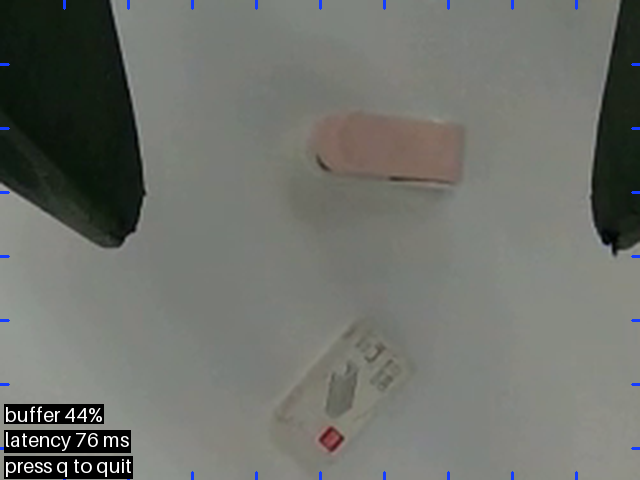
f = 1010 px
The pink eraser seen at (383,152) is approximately 25 mm in width.
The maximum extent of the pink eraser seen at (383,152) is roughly 61 mm.
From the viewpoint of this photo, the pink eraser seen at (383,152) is 379 mm away.
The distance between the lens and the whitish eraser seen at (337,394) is 413 mm.
